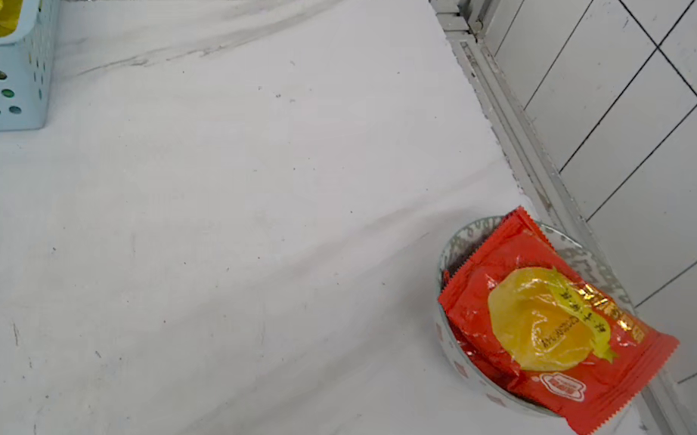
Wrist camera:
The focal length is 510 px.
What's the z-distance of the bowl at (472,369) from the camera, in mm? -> around 283 millimetres
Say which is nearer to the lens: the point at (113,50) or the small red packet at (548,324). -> the small red packet at (548,324)
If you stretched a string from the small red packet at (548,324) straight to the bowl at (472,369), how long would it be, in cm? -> around 5.4 centimetres
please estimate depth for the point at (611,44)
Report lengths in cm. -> around 47.7 centimetres
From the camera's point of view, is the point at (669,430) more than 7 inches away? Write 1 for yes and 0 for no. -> 1
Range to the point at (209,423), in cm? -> around 28.3 centimetres
